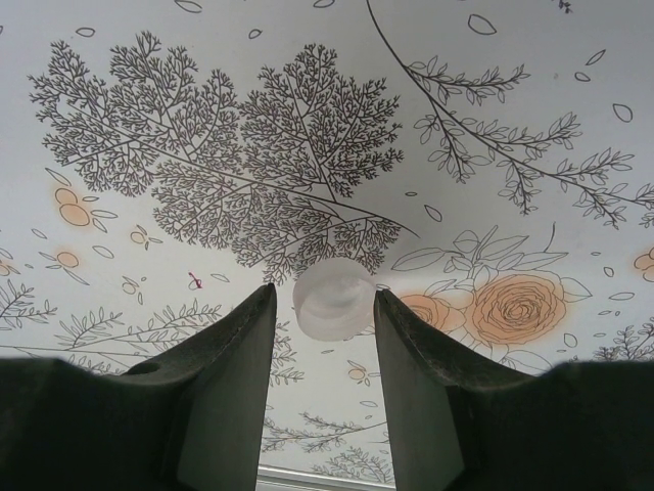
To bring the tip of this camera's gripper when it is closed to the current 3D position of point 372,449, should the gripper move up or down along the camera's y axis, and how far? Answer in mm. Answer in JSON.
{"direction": "down", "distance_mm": 98}

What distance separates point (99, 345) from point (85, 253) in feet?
0.18

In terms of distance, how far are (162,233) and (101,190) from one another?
26 mm

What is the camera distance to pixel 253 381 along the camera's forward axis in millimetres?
103

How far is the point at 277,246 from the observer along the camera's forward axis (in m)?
0.15

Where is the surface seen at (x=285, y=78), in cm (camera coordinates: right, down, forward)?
(-1.3, -5.0, 12.1)

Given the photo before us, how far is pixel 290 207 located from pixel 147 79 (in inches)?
2.40

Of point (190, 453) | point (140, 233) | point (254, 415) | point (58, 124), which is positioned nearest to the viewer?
point (190, 453)

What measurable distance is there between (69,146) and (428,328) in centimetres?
13.3

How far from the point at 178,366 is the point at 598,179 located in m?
0.14

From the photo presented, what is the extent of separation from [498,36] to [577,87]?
0.095ft

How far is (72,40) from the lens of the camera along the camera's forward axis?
4.70 inches

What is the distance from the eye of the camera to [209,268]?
16.3 cm

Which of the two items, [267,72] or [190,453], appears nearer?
[190,453]

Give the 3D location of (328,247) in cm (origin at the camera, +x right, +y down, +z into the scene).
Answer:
(0.0, 0.1, 15.4)

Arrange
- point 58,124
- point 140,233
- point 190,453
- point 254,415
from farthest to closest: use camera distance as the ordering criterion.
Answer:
point 140,233, point 58,124, point 254,415, point 190,453

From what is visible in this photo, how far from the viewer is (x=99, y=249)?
162 mm

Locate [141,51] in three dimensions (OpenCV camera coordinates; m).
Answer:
(-0.056, -0.058, 0.120)

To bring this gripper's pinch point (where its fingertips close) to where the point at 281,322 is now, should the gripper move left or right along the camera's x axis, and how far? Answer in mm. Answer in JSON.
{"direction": "left", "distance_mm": 19}

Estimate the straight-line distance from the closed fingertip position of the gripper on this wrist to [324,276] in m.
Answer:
0.009

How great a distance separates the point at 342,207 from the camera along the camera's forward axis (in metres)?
0.14

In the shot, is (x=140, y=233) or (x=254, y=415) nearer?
(x=254, y=415)

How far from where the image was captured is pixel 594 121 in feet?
0.40

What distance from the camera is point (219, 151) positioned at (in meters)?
0.14

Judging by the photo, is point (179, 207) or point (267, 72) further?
point (179, 207)

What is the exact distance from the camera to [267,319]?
0.404 ft

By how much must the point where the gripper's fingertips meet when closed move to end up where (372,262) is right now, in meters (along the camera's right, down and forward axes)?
(0.019, -0.012, 0.007)
